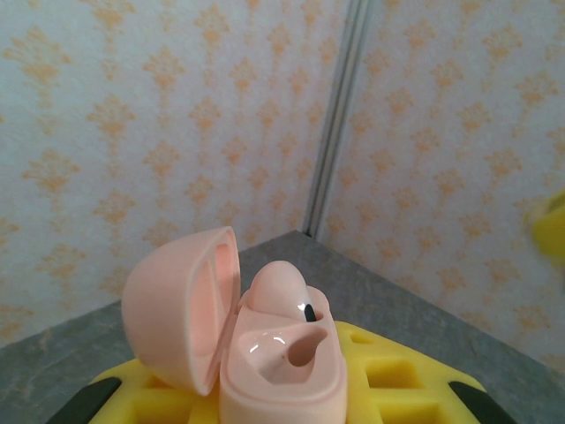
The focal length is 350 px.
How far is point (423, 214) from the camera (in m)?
0.711
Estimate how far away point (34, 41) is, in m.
0.345
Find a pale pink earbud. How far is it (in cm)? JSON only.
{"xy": [277, 291], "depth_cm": 7.3}
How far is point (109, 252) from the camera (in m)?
0.501
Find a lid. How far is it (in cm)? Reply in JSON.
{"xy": [181, 291], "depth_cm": 5.2}
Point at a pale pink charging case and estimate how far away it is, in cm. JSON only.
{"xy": [183, 321], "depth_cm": 5.1}
